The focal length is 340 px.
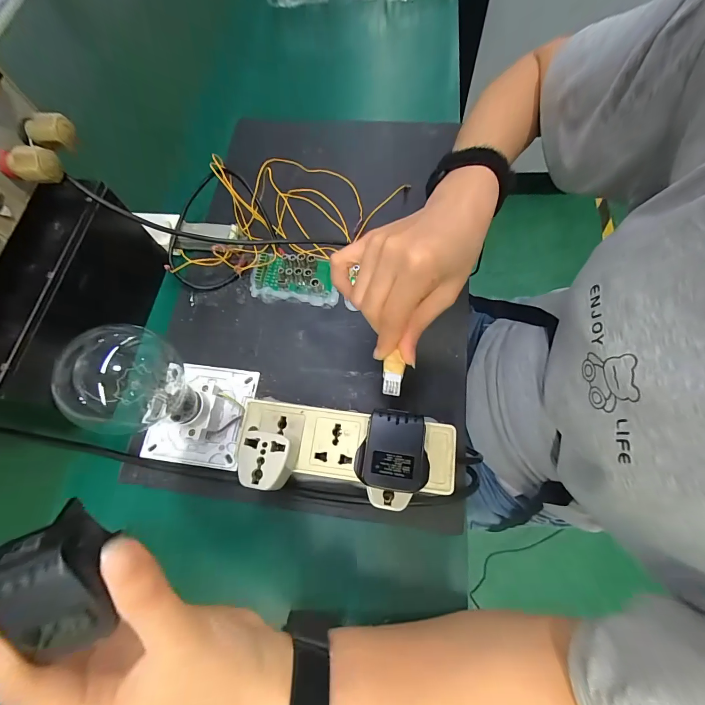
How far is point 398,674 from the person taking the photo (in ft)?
0.622

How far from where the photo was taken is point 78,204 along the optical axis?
0.268 metres

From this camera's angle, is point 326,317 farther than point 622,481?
Yes

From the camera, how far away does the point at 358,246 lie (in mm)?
234

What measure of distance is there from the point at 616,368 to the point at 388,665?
230 millimetres

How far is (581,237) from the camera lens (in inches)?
41.89

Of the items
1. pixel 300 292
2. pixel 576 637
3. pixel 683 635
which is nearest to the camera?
pixel 683 635

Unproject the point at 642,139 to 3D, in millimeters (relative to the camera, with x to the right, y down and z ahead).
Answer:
(187, -138, 221)

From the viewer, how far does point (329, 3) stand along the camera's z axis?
1.621ft

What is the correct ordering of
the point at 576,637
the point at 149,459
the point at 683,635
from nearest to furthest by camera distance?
the point at 683,635
the point at 576,637
the point at 149,459

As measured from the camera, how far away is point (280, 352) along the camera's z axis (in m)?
0.331

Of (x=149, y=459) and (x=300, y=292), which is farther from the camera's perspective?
(x=300, y=292)

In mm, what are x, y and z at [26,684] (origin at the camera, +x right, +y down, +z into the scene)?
(-126, 129, 133)

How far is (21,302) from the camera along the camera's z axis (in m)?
0.246

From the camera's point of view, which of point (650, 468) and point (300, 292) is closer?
point (650, 468)

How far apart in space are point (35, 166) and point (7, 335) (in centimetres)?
11.3

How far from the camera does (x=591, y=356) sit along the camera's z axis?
249mm

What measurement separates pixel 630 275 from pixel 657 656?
0.215m

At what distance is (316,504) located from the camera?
27.9 centimetres

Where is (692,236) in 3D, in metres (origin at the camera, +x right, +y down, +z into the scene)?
(0.192, -0.065, 0.193)

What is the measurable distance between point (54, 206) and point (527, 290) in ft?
3.969

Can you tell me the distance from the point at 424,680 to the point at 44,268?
1.212 ft

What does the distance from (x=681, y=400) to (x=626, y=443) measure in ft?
0.148
